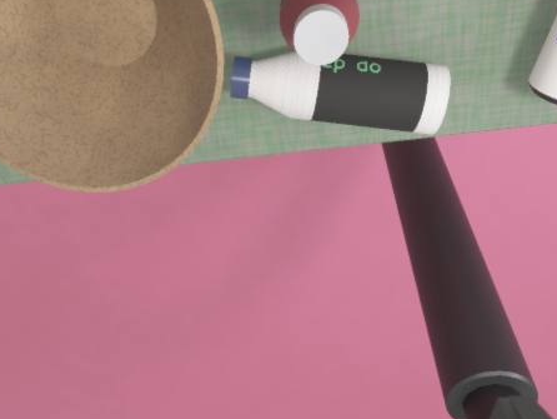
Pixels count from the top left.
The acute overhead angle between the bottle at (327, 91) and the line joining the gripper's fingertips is 4 degrees.
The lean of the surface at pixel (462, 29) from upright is 90 degrees.
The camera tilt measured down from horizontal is 57 degrees.
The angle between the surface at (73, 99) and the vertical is 34 degrees.
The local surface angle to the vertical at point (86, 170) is 23 degrees.
